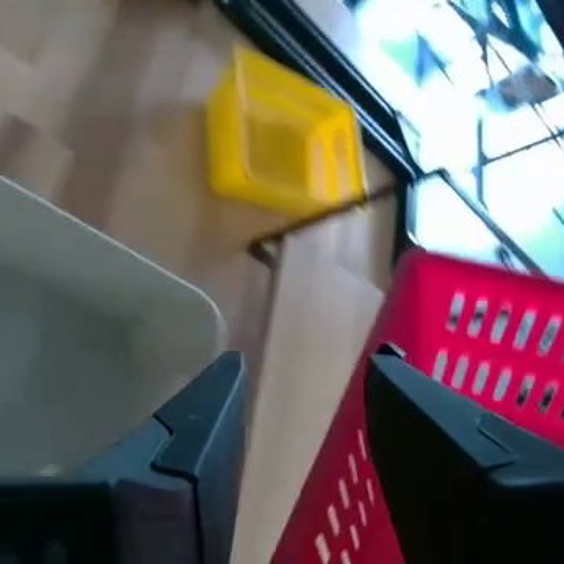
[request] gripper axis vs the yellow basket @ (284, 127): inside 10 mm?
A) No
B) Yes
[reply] A
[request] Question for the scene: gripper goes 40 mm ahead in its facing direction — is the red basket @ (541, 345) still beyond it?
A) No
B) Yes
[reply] B
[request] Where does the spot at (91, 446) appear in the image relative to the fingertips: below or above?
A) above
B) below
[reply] B
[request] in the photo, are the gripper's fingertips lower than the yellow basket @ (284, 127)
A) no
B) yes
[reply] B
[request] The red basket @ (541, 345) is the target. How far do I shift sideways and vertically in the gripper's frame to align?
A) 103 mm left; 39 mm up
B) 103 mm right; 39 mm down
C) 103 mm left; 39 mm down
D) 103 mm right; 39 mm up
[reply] B
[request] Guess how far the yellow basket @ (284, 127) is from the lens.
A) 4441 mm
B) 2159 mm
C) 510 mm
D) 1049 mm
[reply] C
